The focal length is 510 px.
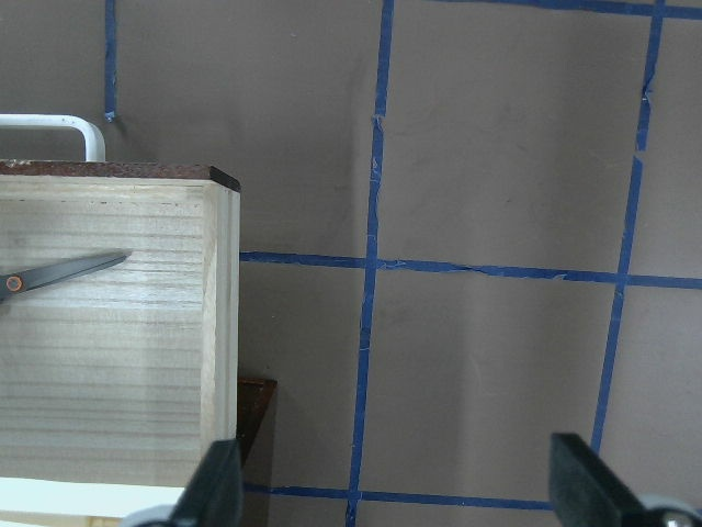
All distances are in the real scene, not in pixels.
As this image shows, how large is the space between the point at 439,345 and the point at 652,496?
274mm

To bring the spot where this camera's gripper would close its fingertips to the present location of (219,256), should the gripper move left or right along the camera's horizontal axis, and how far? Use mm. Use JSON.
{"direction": "left", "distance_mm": 97}

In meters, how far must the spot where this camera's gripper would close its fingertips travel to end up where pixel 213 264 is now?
0.198

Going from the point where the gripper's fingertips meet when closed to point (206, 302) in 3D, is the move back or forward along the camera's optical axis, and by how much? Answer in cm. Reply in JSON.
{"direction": "forward", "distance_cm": 16.3}

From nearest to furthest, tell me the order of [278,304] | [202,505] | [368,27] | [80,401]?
[202,505], [80,401], [368,27], [278,304]

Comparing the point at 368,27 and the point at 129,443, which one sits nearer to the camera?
the point at 129,443

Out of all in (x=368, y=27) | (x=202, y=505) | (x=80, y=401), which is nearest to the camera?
(x=202, y=505)

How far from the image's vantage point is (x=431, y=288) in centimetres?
48.5

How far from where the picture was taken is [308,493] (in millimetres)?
520

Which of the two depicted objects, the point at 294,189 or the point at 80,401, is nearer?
the point at 80,401

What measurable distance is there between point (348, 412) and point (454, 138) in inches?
11.06

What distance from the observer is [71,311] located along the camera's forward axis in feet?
1.243

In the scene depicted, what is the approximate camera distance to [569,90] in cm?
45.5

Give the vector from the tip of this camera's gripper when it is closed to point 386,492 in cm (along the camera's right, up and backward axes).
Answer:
(2.2, -17.5, -35.9)

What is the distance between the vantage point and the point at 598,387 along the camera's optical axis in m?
0.500

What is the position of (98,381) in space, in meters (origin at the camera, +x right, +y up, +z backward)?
(-0.191, -0.088, -0.383)

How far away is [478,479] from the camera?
0.516 m

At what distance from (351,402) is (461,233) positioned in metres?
0.196

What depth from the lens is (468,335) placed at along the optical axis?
49.2cm

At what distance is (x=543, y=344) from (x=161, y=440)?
35.0 centimetres

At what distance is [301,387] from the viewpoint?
50.2cm

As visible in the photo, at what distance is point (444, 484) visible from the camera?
517mm

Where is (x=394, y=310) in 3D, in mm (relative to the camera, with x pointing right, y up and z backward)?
(39, -45, -488)

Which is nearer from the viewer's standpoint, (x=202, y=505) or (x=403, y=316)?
(x=202, y=505)

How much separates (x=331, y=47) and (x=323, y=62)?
0.014 meters

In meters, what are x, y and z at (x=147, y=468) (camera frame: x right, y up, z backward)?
(-0.156, -0.156, -0.387)

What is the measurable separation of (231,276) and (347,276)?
0.146 metres
